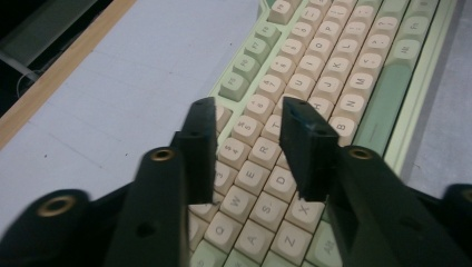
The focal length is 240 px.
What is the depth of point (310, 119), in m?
0.089
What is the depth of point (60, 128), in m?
0.273
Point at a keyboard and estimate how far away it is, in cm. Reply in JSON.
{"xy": [341, 53], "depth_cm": 17.8}
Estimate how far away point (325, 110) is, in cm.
15.9
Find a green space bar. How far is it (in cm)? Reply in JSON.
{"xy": [377, 124], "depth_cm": 14.7}
